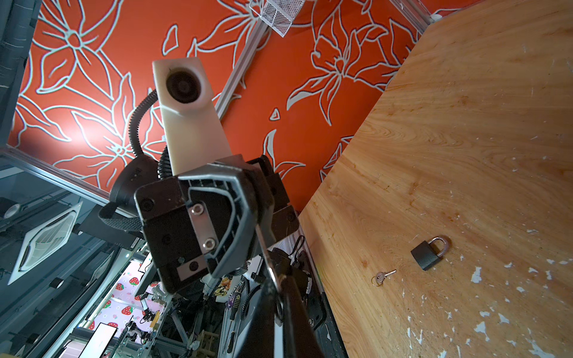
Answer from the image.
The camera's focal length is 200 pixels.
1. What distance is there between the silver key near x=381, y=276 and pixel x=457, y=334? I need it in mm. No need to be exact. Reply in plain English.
My estimate is 121 mm.
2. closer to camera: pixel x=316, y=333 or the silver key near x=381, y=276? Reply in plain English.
The silver key near x=381, y=276.
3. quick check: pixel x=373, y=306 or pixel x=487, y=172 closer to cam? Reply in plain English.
Closer: pixel x=487, y=172
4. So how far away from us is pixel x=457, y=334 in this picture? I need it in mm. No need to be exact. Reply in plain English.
It's about 242 mm away.
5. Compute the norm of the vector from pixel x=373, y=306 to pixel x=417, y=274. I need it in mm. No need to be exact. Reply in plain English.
I get 93 mm.
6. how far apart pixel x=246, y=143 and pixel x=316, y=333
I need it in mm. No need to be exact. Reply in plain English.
Around 541 mm, point to point.
